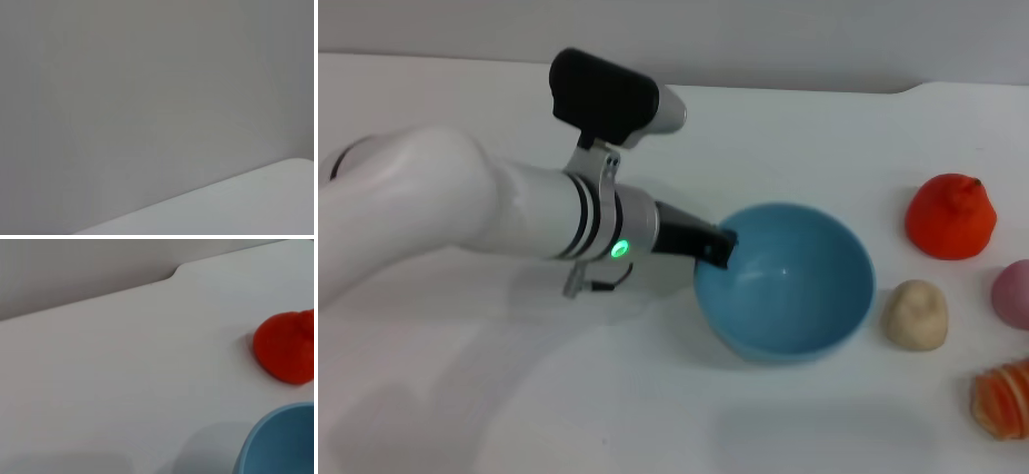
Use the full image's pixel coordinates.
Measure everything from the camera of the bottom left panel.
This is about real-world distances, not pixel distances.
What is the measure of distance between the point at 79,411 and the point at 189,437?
0.330ft

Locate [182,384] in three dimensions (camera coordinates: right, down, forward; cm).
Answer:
(3.0, 2.8, 31.0)

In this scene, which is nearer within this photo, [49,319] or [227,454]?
[227,454]

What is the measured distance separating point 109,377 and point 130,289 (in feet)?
0.505

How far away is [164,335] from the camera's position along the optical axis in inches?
13.92

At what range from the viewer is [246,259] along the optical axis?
20.79 inches

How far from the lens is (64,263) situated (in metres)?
0.335

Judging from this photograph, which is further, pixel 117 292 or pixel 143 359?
pixel 117 292

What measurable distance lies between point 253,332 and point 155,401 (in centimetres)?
18.4

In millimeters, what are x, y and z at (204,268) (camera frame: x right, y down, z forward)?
(81, -143, 478)

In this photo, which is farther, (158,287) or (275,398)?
(158,287)

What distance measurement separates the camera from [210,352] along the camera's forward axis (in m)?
0.351

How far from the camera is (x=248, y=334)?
388 millimetres

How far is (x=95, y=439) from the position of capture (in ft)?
0.822

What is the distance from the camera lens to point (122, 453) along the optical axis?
0.248m

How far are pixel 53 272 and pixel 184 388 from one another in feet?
0.632

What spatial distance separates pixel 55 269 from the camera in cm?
33.4
